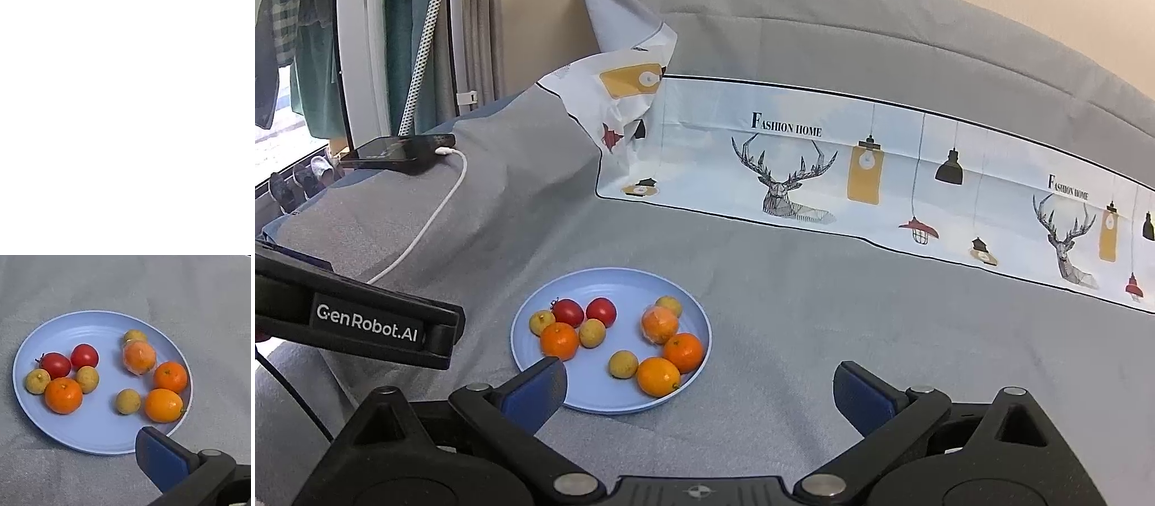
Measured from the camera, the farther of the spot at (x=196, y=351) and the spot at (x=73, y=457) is the spot at (x=196, y=351).
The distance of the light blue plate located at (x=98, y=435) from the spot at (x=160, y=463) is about 23.6cm.
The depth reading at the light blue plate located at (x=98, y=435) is 36.0cm.
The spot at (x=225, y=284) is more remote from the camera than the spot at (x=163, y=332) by 8.9cm.
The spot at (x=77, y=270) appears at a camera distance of 53.7cm.
